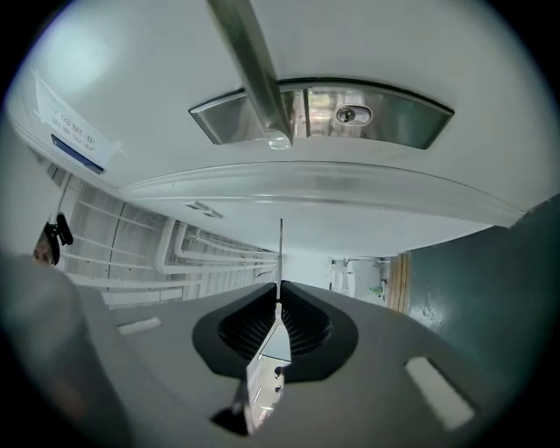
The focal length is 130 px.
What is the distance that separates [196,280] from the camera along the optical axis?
1.445 meters

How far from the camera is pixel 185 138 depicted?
0.180 metres

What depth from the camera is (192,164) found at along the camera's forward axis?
0.252m

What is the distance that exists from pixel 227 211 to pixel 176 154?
1.201ft

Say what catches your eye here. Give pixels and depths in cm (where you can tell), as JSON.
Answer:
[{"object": "curved steel lock plate", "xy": [398, 118]}, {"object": "lever handle", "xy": [255, 66]}, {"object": "key", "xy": [276, 342], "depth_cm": 153.4}, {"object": "keyhole", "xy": [350, 115], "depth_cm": 11.4}]

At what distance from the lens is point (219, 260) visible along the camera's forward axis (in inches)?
71.03

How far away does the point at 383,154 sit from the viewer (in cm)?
15.4

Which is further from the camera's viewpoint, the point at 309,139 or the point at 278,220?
the point at 278,220

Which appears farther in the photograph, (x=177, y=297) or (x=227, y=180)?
(x=177, y=297)

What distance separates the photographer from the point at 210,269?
5.318ft

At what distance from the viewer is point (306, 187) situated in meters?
0.264

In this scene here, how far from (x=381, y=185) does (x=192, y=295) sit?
1.976m

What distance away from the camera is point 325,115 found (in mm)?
123

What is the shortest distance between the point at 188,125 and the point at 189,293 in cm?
182.1

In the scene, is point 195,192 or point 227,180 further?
point 195,192

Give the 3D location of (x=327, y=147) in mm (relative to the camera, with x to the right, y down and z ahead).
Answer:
(69, -104, 169)

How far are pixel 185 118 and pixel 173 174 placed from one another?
21.7 cm

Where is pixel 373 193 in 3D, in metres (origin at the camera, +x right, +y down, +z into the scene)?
(0.195, -0.055, 0.239)
